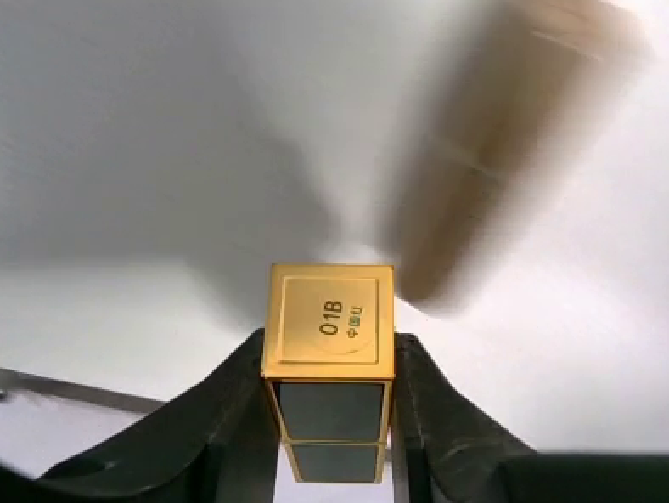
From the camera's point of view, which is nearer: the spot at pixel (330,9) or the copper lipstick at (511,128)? spot at pixel (330,9)
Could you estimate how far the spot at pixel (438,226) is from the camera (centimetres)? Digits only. 17
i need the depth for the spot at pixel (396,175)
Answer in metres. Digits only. 0.15
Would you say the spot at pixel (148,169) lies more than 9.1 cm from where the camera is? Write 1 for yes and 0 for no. 1
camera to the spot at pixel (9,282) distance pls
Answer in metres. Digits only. 0.17
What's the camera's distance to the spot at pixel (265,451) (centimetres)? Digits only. 12
